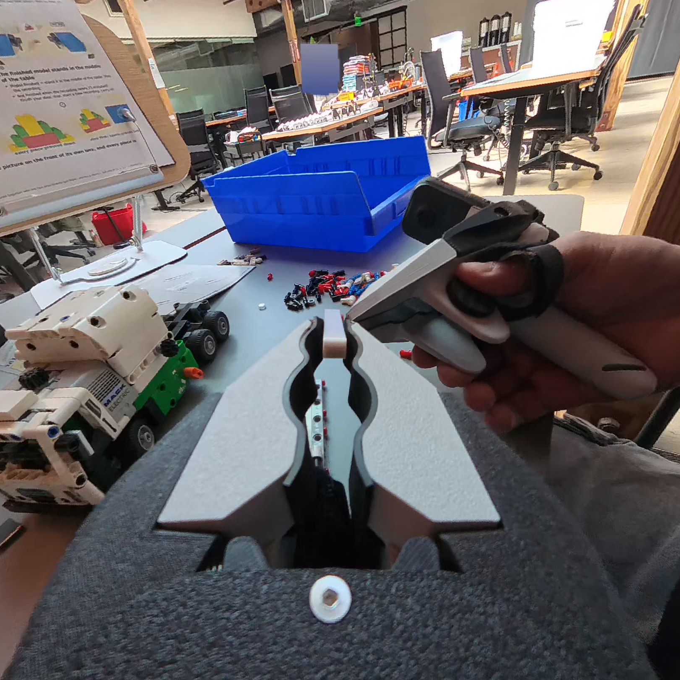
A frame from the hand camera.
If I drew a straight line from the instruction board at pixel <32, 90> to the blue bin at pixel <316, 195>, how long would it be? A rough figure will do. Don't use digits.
Thirty-eight centimetres
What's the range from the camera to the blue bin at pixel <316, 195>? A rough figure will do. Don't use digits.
Forty-five centimetres
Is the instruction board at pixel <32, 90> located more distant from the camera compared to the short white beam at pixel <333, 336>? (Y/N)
Y
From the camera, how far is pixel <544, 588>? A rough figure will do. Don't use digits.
Five centimetres
